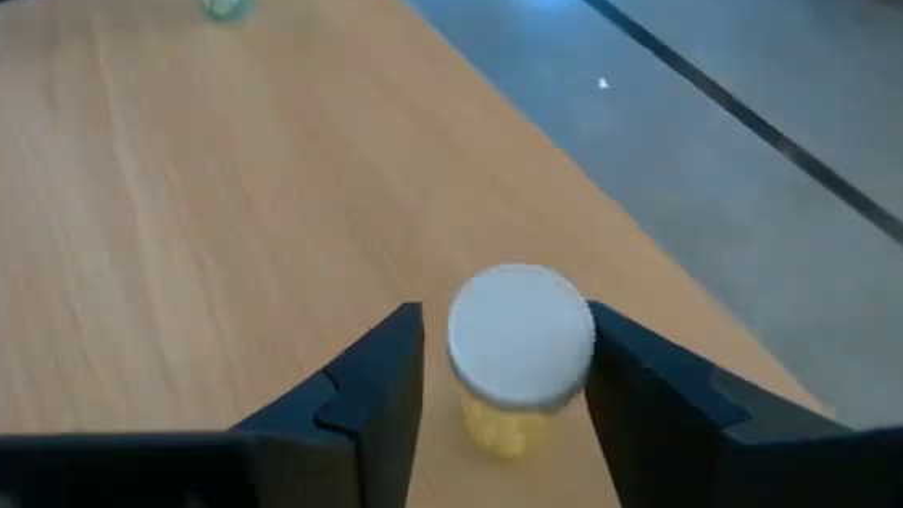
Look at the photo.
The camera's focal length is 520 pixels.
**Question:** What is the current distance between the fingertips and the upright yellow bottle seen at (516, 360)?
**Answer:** 2.2 cm

